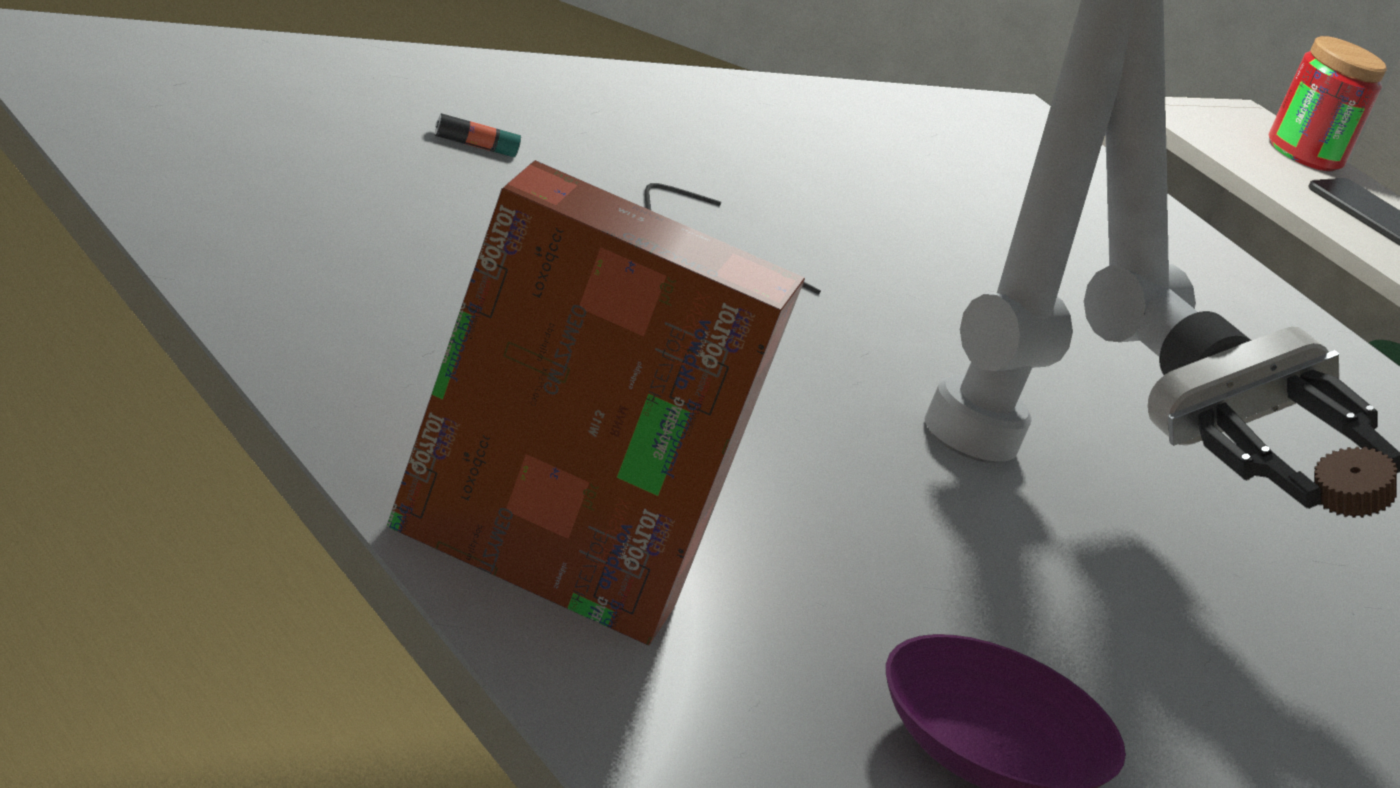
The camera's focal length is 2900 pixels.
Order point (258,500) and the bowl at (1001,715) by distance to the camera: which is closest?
The bowl at (1001,715)

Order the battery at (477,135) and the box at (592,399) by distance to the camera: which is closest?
The box

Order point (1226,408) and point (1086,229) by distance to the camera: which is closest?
Point (1226,408)

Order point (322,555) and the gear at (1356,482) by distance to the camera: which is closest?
The gear at (1356,482)

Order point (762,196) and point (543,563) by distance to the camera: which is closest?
Point (543,563)

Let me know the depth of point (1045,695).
Approx. 1.73 m

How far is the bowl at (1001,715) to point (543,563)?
Approx. 0.29 m

